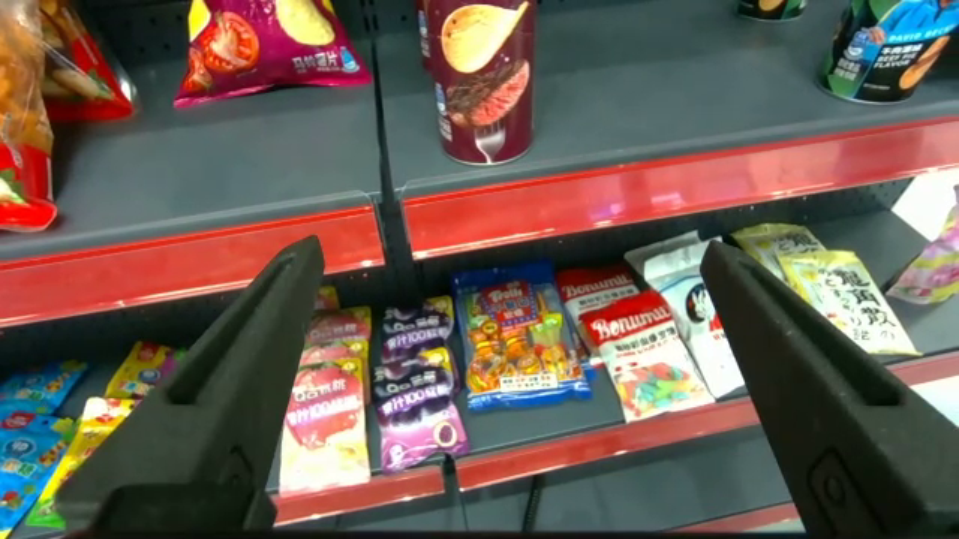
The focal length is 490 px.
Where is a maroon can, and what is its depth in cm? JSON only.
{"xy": [481, 30], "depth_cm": 26.7}
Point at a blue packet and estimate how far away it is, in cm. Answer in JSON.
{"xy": [525, 367], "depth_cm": 65.2}
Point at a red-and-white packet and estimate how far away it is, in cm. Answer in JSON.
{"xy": [631, 327], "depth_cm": 67.8}
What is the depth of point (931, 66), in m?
0.388
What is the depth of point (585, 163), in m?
0.319
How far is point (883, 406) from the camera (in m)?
0.078
